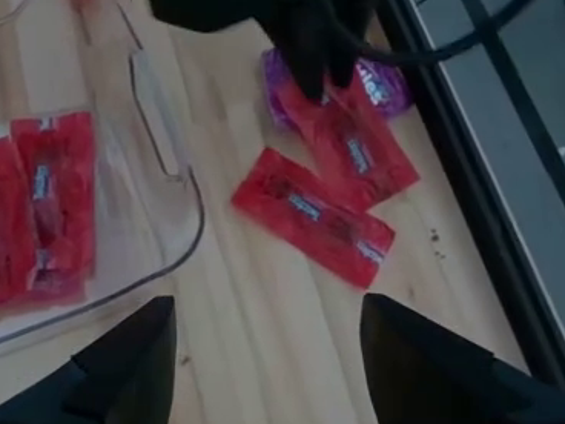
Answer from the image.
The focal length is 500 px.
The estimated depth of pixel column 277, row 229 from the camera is 0.348 m.
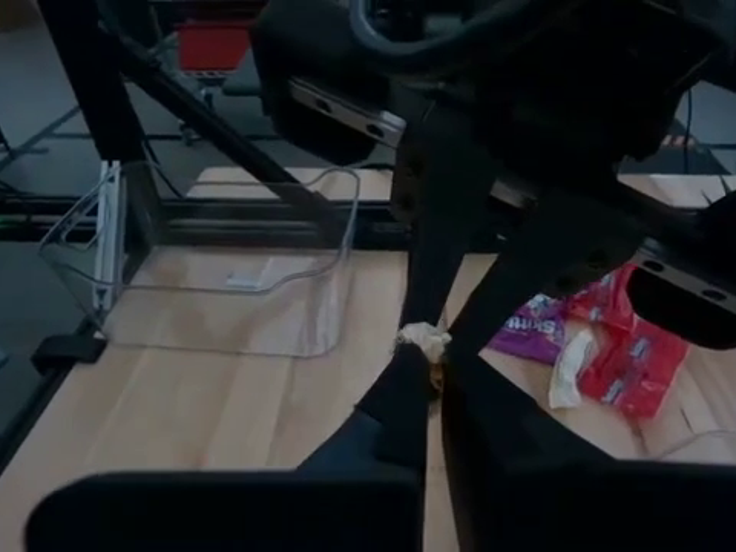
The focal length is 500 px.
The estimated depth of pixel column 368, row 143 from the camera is 0.194 m.
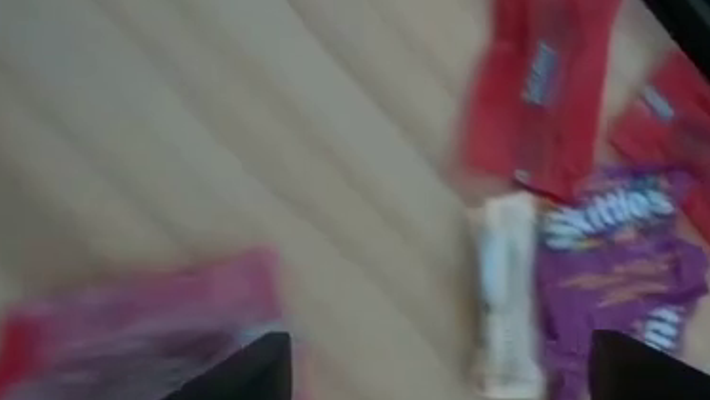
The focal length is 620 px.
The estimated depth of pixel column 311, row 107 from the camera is 0.246 m.
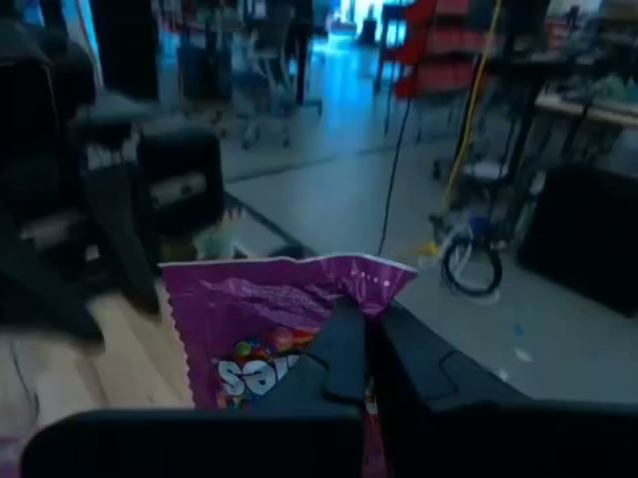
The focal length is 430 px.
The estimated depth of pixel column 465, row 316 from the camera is 2.031 m.
